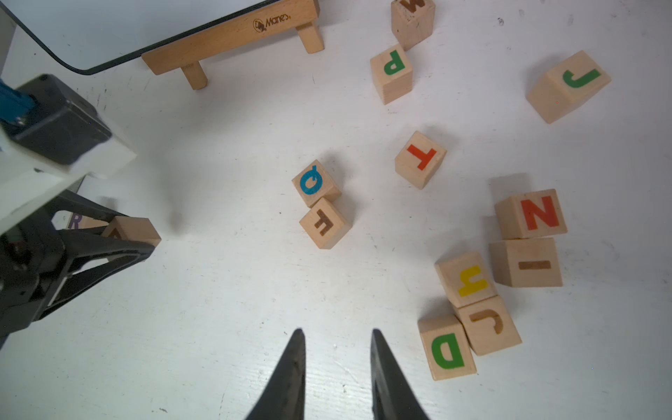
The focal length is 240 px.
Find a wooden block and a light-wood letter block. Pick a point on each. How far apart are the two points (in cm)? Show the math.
Wooden block: pixel (568, 85), depth: about 17.0 cm
Light-wood letter block: pixel (442, 331), depth: about 16.3 cm
Offset in the image plane: about 18.9 cm
Depth offset = 17.0 - 16.3 = 0.7 cm
Straight-line distance = sqrt(offset in the image plane^2 + depth offset^2) = sqrt(18.9^2 + 0.7^2) = 18.9 cm
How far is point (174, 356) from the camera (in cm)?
24.5
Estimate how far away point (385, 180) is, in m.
0.221
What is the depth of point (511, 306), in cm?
18.1
